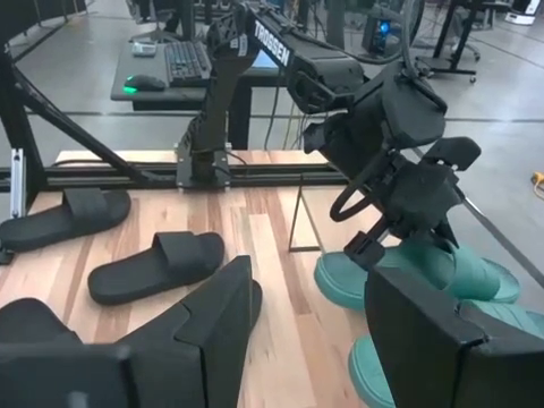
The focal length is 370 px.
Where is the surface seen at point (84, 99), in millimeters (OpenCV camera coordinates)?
(-1722, -961, 3361)

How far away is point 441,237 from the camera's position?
429 mm

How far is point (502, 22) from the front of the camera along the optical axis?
22.821ft

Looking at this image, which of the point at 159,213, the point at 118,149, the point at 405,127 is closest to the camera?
the point at 405,127

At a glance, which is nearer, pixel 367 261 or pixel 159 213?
pixel 367 261

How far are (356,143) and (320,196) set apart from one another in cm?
52.5

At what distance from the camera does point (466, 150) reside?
39.6cm

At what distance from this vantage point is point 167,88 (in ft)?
3.82

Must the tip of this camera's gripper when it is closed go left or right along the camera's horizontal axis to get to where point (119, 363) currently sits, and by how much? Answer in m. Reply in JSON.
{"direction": "left", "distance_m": 0.026}

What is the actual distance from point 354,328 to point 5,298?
568 mm

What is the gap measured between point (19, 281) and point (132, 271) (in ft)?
0.62

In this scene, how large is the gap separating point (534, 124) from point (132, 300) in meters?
4.41

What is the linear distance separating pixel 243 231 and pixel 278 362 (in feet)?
0.97

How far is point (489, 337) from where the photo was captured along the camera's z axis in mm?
61

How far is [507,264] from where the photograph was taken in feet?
6.67

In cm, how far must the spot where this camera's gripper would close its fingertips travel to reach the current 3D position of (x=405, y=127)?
25.0

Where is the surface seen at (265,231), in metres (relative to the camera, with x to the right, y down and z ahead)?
(-0.013, 0.059, 0.779)

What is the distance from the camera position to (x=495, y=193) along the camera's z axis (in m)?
2.63

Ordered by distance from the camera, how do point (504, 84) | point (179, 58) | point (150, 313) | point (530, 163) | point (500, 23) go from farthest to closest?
point (500, 23)
point (504, 84)
point (530, 163)
point (179, 58)
point (150, 313)

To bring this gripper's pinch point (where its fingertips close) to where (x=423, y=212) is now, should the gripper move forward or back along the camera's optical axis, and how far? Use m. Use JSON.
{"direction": "forward", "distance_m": 0.260}

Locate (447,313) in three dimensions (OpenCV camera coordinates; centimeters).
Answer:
(3.4, 2.1, 7.0)

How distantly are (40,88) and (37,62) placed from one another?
0.82 m

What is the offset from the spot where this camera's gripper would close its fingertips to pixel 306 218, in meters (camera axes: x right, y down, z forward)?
(0.066, 0.013, 0.718)

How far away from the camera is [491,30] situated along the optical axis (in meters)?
6.58

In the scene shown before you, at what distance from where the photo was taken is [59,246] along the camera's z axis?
0.69 meters

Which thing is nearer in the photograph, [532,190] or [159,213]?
[159,213]

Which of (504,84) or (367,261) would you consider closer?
(367,261)
